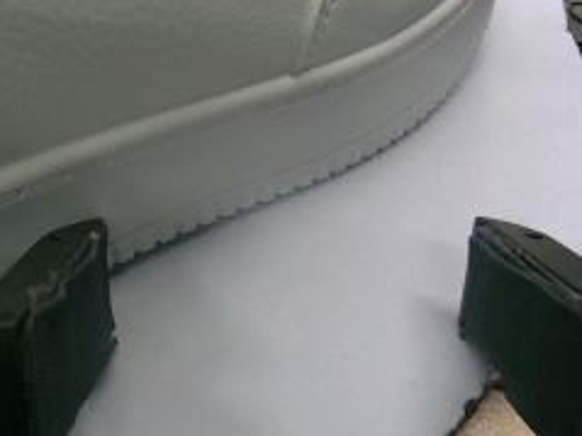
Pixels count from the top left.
> How far from the camera would you say the spot at pixel (539, 157) is? Round it.
Roughly 15 cm.
> From where this photo was taken, how far away is the spot at pixel (437, 91)? Round it.
Roughly 15 cm.
> what depth is the spot at pixel (344, 98) at
Round it.
Roughly 12 cm.
